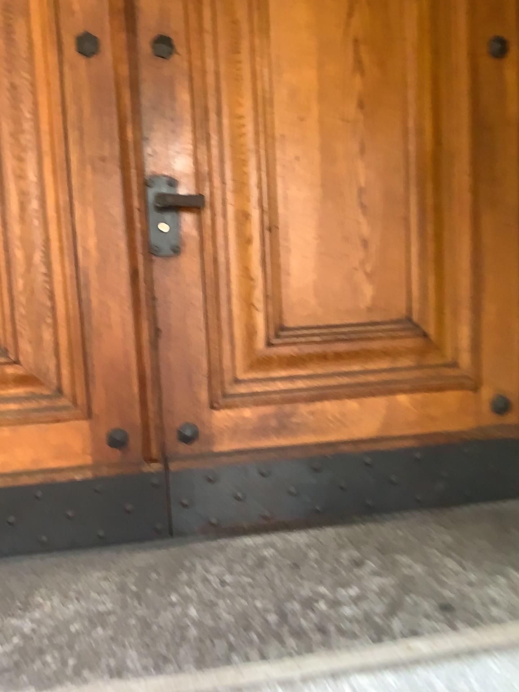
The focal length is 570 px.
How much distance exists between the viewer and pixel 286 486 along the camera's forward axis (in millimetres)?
1759

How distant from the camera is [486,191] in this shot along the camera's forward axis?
178 cm

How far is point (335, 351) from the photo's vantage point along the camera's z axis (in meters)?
1.75

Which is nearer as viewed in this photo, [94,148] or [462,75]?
[94,148]

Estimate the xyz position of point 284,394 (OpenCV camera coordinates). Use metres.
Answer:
(0.08, 0.17, 1.75)

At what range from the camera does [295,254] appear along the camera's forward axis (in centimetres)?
170

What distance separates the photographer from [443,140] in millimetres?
1740

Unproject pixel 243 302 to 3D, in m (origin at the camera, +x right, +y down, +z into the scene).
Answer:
(-0.04, -0.11, 1.70)

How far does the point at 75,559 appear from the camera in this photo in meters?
1.59

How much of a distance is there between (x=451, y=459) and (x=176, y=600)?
0.96 metres

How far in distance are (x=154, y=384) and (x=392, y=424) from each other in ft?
2.47

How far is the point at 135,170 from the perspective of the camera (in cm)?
162

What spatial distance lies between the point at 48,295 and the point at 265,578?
0.96 meters

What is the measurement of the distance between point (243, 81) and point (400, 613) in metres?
1.44

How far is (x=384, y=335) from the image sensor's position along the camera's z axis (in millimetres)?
1768

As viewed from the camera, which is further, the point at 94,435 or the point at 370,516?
the point at 370,516

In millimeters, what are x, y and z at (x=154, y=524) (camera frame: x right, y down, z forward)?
(-309, 551, 1699)

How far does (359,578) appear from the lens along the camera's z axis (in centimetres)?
145

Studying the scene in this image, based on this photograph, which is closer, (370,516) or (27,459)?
(27,459)

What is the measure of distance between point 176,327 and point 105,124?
0.60 m

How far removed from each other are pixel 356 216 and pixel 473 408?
28.4 inches
